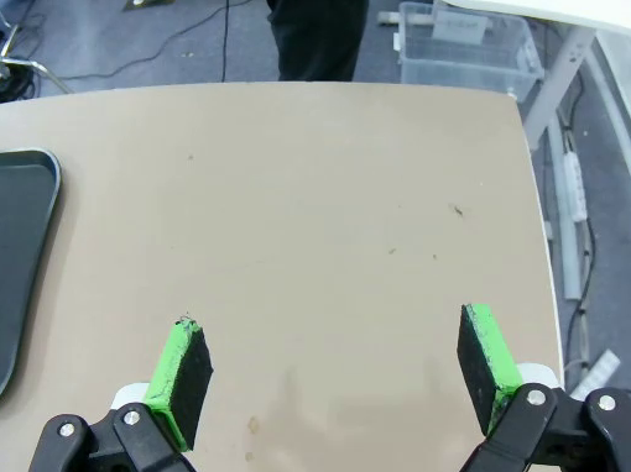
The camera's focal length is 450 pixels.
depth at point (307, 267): 338 mm
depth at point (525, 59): 1495 mm
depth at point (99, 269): 347 mm
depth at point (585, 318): 1150 mm
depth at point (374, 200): 359 mm
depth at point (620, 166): 1372 mm
